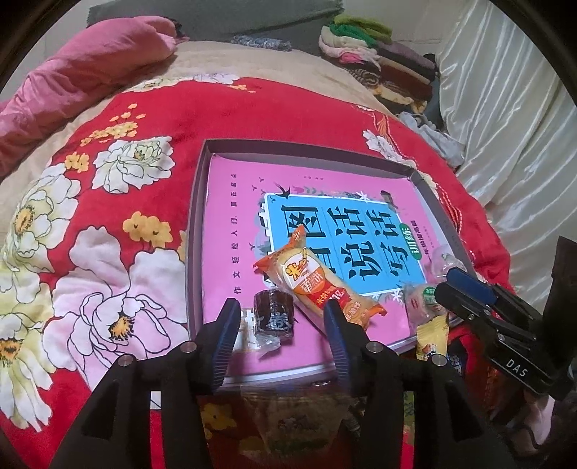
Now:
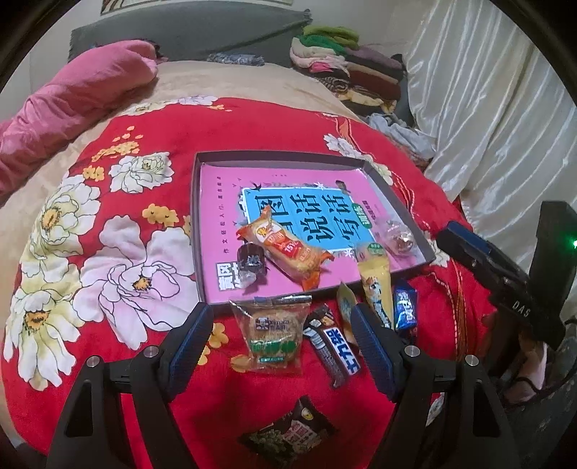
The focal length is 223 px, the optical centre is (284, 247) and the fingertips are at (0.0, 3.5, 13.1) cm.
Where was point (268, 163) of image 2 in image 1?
[299, 161]
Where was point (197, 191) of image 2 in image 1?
[203, 193]
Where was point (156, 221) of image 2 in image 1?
[141, 238]
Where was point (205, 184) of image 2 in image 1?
[214, 183]
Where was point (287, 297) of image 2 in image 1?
[323, 383]
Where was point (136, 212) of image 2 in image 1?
[116, 222]
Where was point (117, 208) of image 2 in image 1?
[93, 215]
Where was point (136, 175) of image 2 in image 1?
[124, 167]
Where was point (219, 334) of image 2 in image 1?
[225, 418]
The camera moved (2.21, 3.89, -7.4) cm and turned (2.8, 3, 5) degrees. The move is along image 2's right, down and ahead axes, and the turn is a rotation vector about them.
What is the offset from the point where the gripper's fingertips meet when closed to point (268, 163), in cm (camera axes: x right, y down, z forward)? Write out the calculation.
In image 1: (299, 161)
Lens distortion: too large to triangulate
Depth ≈ 33.1 cm
Right of the camera ≈ -2.5 cm
Down from the camera ≈ -13.0 cm
Offset = (right, down, depth) - fingertips = (-2.5, -13.0, 33.1) - (0.0, 3.5, 13.1) = (-2.5, -16.5, 20.0) cm
Is that point where the fingertips would close? no
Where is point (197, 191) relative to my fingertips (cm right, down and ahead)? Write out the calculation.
In image 1: (203, 193)
Lens distortion: too large to triangulate
Depth ≈ 26.0 cm
Right of the camera ≈ -11.0 cm
Down from the camera ≈ -7.0 cm
Offset = (right, down, depth) - fingertips = (-11.0, -7.0, 26.0) - (0.0, 3.5, 13.1) = (-11.0, -10.5, 12.9) cm
Is that point where the fingertips would close? no
